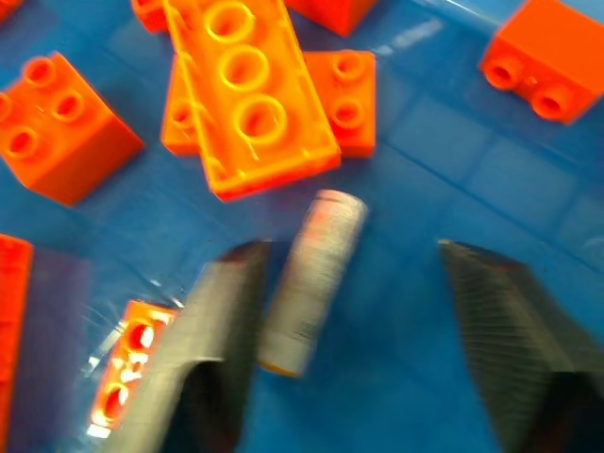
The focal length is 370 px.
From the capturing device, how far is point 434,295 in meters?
0.10

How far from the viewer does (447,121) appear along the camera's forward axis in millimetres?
114

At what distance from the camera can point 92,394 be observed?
106 mm

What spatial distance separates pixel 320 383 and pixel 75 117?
4.00 inches

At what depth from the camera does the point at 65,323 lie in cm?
11.2

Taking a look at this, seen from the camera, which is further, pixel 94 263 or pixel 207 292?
pixel 94 263

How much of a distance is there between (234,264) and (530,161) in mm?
92

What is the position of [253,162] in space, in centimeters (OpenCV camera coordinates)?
(-1.1, -1.5, 9.0)

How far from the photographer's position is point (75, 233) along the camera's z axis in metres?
0.12

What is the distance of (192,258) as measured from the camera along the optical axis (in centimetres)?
11.3

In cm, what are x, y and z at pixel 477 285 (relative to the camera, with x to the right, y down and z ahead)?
(3.9, 1.3, 8.1)

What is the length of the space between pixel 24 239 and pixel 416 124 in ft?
0.43

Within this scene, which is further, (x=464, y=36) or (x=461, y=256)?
(x=464, y=36)

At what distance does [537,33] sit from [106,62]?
0.14 m

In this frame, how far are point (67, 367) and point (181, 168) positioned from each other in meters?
0.07

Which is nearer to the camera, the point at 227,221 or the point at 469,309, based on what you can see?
the point at 469,309

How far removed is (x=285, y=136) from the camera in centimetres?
8.9

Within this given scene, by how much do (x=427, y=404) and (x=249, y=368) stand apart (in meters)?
0.05

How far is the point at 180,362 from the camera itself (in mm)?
60

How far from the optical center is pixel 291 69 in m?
0.09

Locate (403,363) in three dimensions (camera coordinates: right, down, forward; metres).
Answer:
(0.028, 0.036, 0.096)
